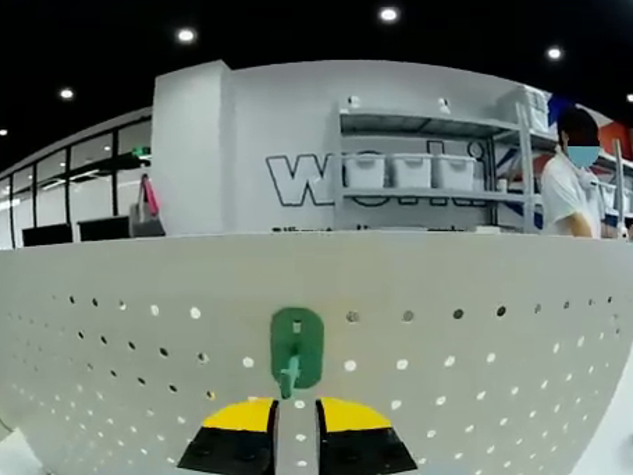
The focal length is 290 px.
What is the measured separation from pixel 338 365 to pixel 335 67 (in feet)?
9.392

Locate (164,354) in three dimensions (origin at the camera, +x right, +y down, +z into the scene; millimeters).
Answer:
(-86, 66, 142)

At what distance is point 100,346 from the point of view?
146mm

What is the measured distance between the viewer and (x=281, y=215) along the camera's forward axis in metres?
2.581

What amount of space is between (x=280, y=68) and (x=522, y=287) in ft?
9.546

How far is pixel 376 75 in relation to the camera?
95.73 inches

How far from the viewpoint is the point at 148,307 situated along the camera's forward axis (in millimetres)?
139

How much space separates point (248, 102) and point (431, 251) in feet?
9.194

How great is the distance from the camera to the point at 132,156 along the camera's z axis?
306.3 cm

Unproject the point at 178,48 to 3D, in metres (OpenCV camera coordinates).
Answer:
(-1.307, -1.920, 2.239)

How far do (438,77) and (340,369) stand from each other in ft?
9.946

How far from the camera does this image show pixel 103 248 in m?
0.138

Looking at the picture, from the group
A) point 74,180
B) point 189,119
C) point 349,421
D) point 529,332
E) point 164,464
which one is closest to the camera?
point 349,421

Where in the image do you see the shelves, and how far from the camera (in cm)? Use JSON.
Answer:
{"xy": [529, 169], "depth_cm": 181.8}

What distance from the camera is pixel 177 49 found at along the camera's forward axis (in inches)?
88.84

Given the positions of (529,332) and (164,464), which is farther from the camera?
(164,464)

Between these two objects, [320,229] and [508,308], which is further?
[320,229]

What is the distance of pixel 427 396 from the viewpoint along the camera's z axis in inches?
5.23
